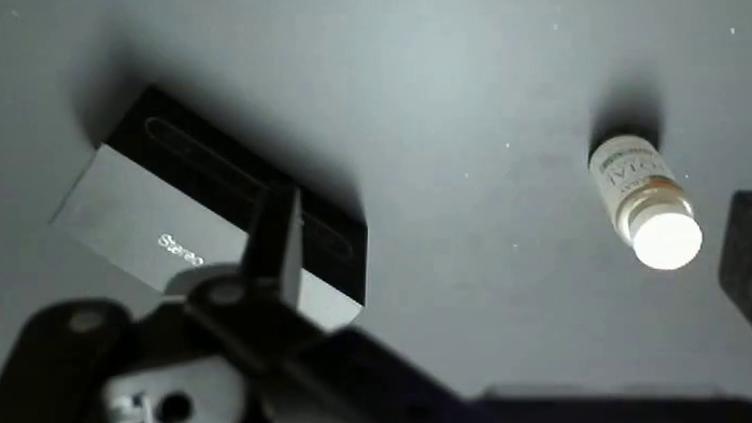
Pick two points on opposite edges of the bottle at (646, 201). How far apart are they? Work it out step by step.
Real size ≈ 4.7 cm
Endpoints: (611, 219), (679, 185)
Size in the image = √((679 - 611)² + (219 - 185)²) = 76 px
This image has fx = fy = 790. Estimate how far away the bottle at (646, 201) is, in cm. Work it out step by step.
Distance from the camera = focal length · real size / size in the image = 790 · 4.7 / 76 = 48.9 cm
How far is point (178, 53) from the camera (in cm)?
56.1
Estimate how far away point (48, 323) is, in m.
0.105
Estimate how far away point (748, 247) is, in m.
0.151
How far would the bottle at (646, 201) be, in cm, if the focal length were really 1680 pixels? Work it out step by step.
Distance from the camera = focal length · real size / size in the image = 1680 · 4.7 / 76 = 103.9 cm
